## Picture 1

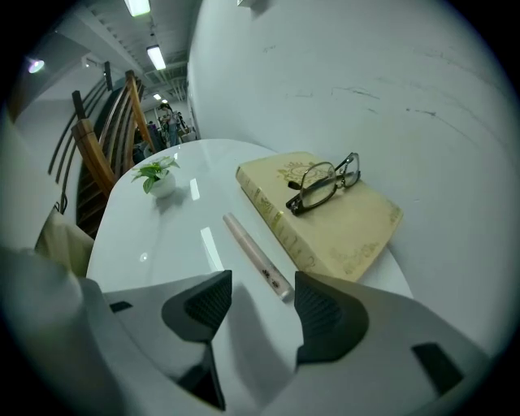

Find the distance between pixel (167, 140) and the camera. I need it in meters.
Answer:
2.700 metres, roughly.
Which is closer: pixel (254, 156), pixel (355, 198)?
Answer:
I'd say pixel (355, 198).
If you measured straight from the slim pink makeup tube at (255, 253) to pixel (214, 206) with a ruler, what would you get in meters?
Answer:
Close to 0.113 metres.
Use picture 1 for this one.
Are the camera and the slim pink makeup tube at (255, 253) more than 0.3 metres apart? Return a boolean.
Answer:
False
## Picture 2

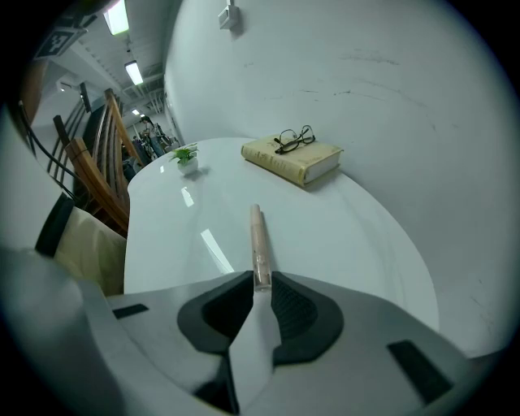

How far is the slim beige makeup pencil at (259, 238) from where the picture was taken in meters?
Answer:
0.135 metres, roughly.
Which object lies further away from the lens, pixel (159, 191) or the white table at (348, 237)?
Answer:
Pixel (159, 191) lies farther out.
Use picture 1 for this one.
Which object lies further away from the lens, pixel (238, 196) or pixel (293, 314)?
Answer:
My answer is pixel (238, 196).
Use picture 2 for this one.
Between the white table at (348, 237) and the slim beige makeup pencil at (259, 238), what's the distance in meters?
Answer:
roughly 0.124 metres
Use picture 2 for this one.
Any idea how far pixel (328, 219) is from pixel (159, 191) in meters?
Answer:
Around 0.413 metres, point to point.
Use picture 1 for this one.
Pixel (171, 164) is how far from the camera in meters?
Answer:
Estimated at 0.198 metres.
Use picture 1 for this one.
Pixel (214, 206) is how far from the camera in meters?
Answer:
Its depth is about 0.197 metres.
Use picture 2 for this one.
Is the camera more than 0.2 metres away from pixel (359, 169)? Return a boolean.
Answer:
True
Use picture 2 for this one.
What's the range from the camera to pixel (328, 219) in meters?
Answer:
Looks like 0.171 metres.
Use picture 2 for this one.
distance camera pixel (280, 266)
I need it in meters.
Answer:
Around 0.133 metres.
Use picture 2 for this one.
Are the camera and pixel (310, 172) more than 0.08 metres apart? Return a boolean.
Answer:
True
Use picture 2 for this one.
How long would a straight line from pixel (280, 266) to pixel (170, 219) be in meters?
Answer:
approx 0.218 metres
